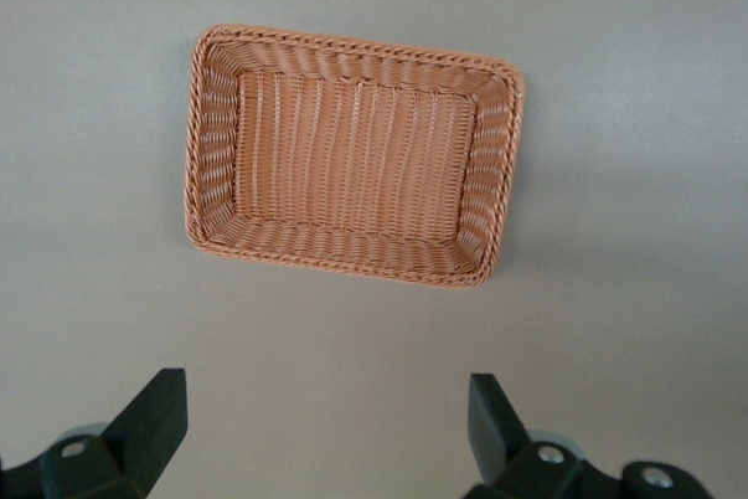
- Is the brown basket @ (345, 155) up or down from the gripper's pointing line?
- Move the gripper up.
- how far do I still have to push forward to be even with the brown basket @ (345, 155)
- Around 41 centimetres forward.
